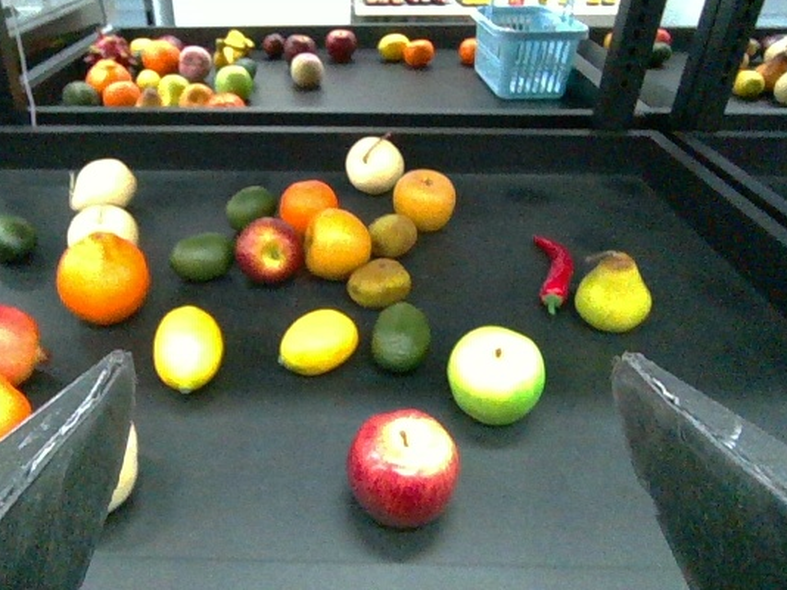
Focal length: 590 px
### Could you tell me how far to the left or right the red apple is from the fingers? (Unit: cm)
5.4 centimetres right

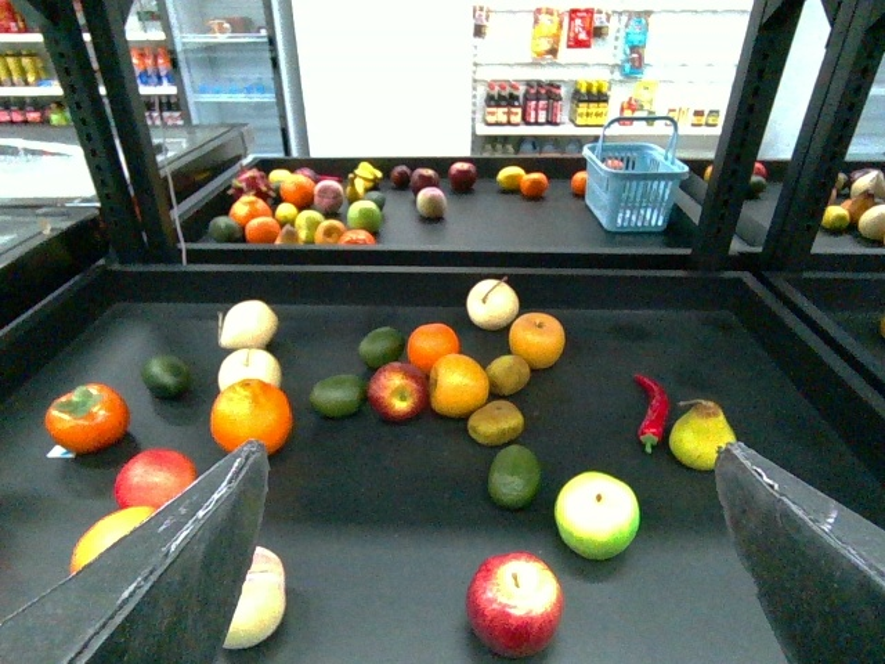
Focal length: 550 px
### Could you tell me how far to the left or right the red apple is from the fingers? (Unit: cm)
5.0 centimetres right

